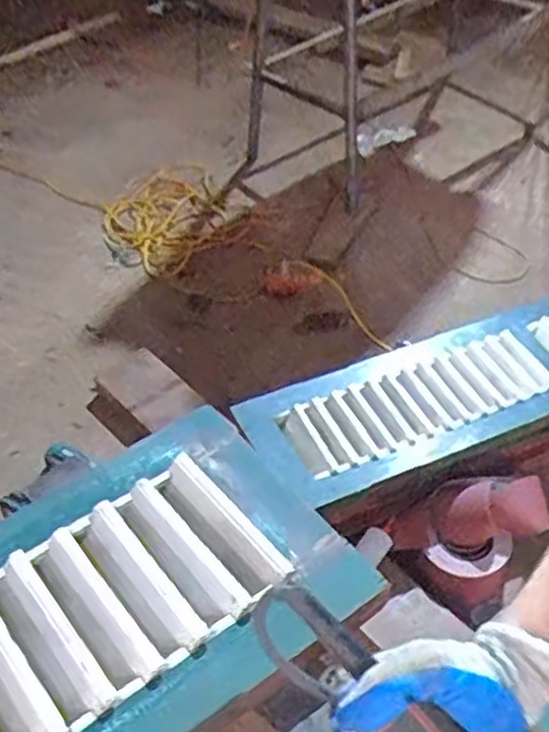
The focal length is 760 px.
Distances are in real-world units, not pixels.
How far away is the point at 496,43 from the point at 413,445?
1783 mm

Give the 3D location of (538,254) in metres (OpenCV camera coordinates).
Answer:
(0.723, -0.298, 2.120)

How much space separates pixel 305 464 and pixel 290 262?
0.892 metres

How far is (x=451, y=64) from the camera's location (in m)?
2.613

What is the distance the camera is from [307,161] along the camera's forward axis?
8.329 feet

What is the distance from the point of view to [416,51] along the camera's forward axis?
8.613 feet

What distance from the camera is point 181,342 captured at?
2133 millimetres

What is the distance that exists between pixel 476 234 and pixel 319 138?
27.36 inches

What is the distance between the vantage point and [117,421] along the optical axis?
1828mm

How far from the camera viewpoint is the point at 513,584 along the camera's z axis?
56.15 inches

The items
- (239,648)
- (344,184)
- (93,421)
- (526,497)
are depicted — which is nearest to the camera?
(239,648)

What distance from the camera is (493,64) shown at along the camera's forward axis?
2.617m

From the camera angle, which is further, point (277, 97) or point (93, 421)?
point (277, 97)

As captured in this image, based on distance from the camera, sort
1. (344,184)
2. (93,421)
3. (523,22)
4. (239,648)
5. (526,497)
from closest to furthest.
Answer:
(239,648), (526,497), (93,421), (344,184), (523,22)

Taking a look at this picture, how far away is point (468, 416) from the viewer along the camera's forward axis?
1.449m

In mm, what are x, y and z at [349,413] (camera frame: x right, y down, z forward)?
(146, 94, 1485)

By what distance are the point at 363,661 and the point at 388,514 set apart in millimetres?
1061

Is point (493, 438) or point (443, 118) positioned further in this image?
point (443, 118)

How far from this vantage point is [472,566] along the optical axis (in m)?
1.356

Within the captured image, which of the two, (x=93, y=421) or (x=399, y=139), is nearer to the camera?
(x=93, y=421)

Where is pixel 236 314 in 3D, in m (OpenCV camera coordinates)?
(-0.105, -0.137, 2.229)

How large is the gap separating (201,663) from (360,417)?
0.930 meters

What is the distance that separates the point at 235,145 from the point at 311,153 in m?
0.278
